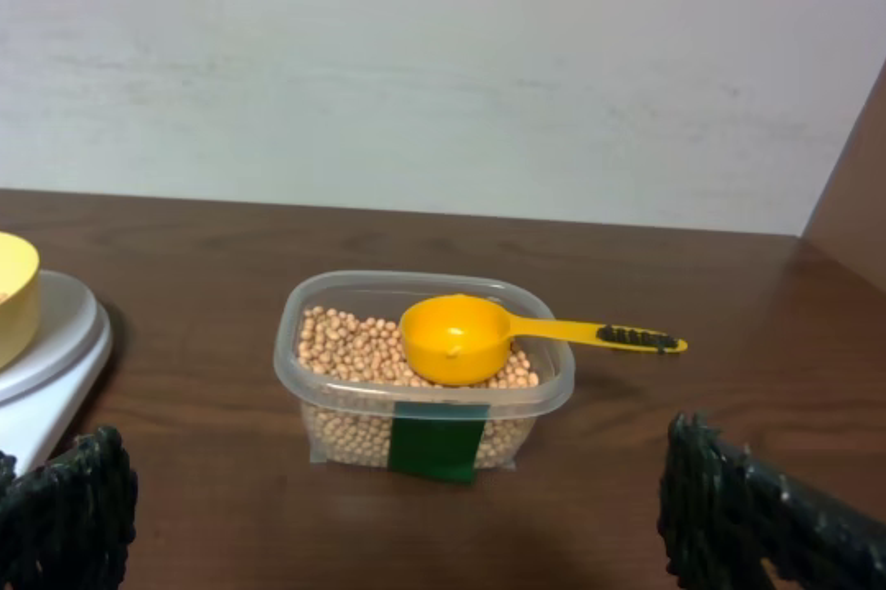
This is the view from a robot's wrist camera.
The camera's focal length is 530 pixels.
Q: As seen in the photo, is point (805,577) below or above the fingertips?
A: below
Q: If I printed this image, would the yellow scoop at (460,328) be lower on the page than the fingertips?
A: no
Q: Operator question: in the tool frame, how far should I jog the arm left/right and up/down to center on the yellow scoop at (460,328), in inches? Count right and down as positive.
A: 1.6, 2.8
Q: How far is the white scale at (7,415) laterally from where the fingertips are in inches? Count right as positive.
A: -8.0
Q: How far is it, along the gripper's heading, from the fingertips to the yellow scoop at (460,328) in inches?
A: 7.6
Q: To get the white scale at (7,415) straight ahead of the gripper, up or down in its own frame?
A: down
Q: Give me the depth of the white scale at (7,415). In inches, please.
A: 11.0
